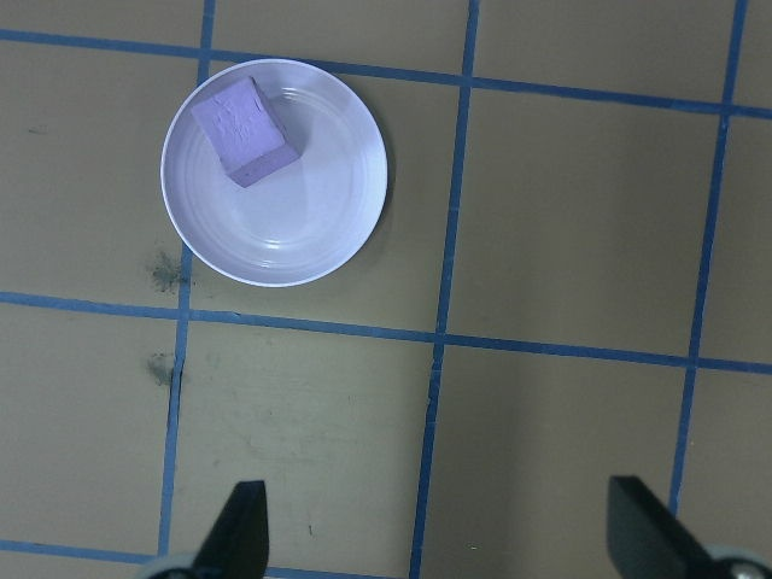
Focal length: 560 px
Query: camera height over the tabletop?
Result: It's 0.521 metres up.
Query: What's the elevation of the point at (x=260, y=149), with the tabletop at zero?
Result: Its height is 0.065 metres.
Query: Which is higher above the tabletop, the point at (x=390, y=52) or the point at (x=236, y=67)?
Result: It's the point at (x=236, y=67).
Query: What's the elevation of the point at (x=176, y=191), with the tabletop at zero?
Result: Its height is 0.018 metres.
